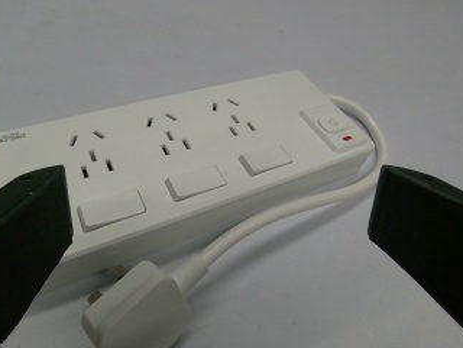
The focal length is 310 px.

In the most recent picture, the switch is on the left.
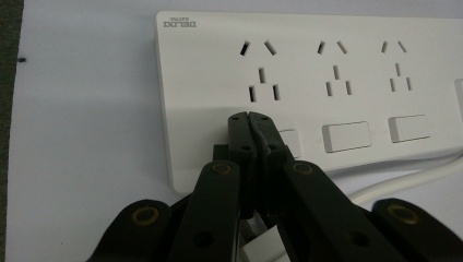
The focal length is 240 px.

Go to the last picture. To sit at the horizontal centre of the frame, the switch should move left.
